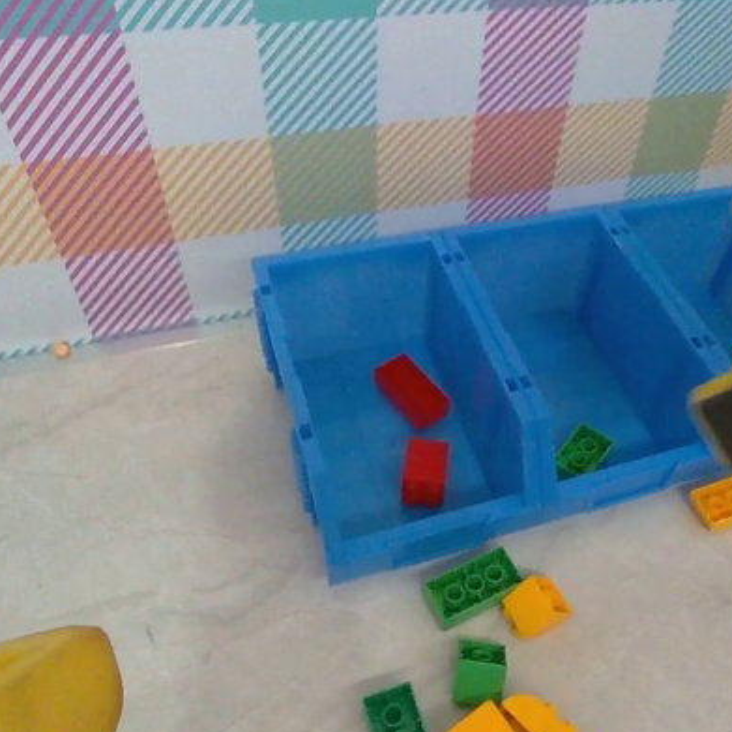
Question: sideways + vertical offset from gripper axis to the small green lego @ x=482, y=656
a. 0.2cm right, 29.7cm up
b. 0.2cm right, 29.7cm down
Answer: b

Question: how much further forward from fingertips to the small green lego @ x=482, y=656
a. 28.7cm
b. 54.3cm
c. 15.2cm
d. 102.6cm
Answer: a

